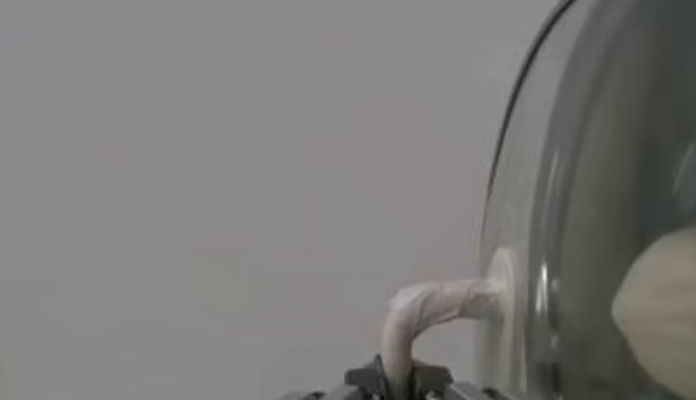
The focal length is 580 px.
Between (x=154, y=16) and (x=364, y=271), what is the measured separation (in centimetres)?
25.3

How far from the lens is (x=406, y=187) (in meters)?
0.463

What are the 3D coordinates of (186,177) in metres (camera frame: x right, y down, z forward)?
(-0.124, -0.017, 0.447)

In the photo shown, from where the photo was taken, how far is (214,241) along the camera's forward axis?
1.470 feet

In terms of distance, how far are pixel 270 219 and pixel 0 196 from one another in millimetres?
201

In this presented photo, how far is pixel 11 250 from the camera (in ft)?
1.426

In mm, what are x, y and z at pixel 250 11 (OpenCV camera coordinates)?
(-74, -144, 455)

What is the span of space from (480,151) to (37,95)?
1.125 ft

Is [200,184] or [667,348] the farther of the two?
[200,184]

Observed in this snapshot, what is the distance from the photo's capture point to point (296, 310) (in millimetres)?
453

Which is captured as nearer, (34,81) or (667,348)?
(667,348)

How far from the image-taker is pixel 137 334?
1.448ft

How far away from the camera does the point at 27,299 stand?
0.435 metres

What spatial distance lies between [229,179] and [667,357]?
12.73 inches

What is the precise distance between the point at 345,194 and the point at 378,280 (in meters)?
0.073

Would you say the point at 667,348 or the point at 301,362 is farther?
the point at 301,362

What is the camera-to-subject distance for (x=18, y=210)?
436 mm

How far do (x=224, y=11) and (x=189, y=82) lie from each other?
61mm

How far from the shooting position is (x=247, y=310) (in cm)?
44.9

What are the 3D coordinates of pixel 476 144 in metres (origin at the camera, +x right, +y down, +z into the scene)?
(0.105, -0.045, 0.469)

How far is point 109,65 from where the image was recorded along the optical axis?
44.5 cm
